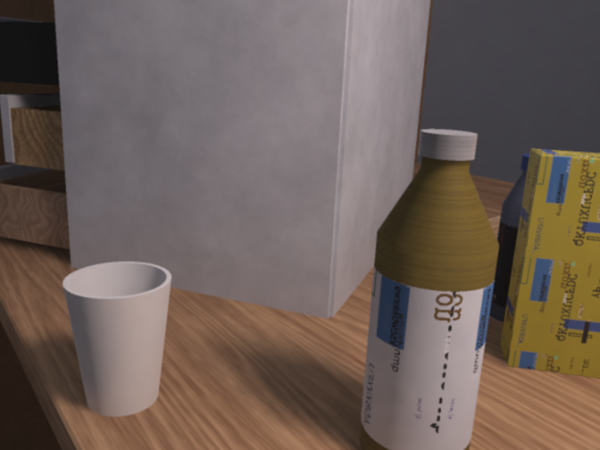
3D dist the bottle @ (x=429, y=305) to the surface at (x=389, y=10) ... 39 cm.
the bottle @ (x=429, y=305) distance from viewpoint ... 30 cm.
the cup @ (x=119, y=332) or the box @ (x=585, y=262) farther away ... The box.
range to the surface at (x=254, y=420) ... 37 cm.
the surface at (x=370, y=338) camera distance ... 33 cm.
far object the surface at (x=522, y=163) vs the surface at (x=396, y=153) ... The surface at (x=396, y=153).
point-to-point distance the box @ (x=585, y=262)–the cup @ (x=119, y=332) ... 34 cm.
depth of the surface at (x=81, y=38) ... 56 cm.
